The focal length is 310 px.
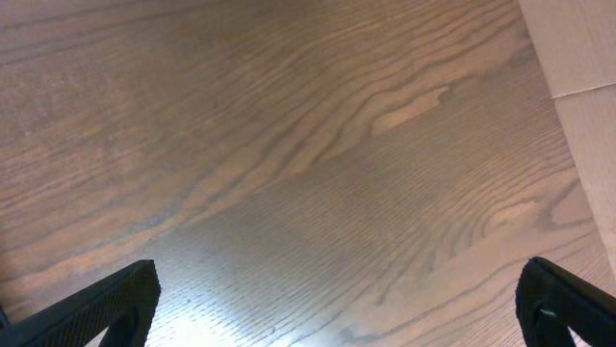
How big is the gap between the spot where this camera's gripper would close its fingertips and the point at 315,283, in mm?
259

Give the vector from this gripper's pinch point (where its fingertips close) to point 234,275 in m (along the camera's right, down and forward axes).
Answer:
(-0.072, 0.070, 0.222)

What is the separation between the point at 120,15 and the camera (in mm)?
291

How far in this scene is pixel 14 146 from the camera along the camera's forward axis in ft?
0.884

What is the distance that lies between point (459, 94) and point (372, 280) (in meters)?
0.251

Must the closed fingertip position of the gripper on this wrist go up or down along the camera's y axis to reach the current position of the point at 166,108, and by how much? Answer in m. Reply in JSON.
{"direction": "up", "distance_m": 0.097}

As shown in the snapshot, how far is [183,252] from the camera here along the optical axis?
30.4cm

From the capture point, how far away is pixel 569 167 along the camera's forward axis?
1.433 feet

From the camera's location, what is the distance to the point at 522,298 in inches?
3.08

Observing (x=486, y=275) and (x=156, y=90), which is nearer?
(x=156, y=90)

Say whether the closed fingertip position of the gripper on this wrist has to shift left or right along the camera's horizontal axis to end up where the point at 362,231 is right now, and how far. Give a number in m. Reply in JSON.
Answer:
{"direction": "right", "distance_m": 0.065}

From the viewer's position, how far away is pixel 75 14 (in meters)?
0.281

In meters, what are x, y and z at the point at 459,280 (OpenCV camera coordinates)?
(0.193, 0.136, 0.388)

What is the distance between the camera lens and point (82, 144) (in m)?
0.283

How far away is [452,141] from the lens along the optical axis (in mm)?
386

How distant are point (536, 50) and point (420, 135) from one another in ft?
0.727

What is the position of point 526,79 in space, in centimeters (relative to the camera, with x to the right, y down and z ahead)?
(29.8, -12.5, 41.8)

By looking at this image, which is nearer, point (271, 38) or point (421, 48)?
point (271, 38)

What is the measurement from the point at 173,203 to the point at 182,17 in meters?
0.183

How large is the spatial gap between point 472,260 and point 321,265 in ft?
0.656

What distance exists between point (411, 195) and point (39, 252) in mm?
376

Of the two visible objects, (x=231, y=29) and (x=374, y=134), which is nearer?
(x=231, y=29)

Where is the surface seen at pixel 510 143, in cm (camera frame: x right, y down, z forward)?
(27.2, -3.8, 41.0)

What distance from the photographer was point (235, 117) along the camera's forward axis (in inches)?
12.53

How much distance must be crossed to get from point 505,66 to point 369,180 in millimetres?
250
